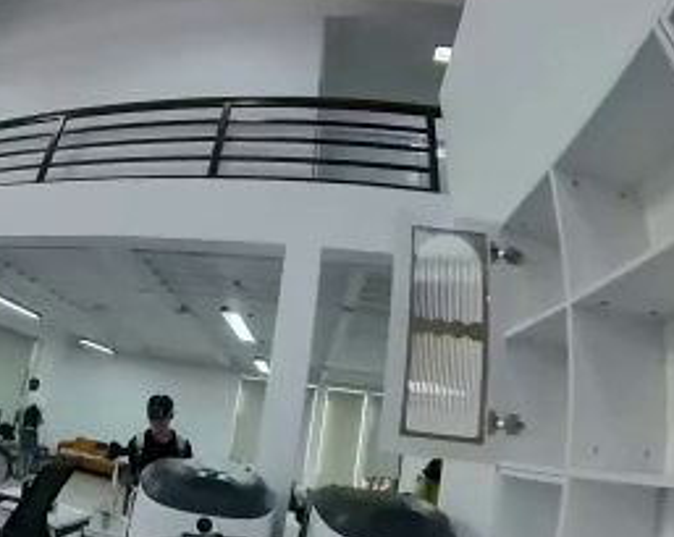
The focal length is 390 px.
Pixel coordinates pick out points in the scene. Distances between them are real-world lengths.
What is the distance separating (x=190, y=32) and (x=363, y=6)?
5.057 feet

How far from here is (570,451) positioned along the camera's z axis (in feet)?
2.134

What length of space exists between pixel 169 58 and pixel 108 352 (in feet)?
14.801

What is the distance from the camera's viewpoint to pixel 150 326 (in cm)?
446.8

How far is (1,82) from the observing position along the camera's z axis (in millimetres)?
3129

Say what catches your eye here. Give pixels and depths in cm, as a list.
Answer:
- cabinet door (444, 333): 101.1 cm

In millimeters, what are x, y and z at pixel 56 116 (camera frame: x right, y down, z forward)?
(-2274, -1424, 2820)

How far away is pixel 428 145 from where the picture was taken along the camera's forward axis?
9.244 ft

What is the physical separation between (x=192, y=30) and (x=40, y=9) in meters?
1.952

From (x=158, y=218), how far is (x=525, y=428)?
87.39 inches

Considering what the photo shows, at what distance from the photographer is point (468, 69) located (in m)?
2.219

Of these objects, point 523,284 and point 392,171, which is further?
point 392,171

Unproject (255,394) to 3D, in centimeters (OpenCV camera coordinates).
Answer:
(-117.4, 187.9, 567.1)

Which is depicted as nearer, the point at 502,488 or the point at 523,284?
the point at 502,488

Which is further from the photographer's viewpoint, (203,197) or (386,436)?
(203,197)

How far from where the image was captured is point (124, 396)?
5.291 metres

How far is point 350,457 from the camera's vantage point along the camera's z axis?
5.573 meters

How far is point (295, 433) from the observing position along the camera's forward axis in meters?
1.898
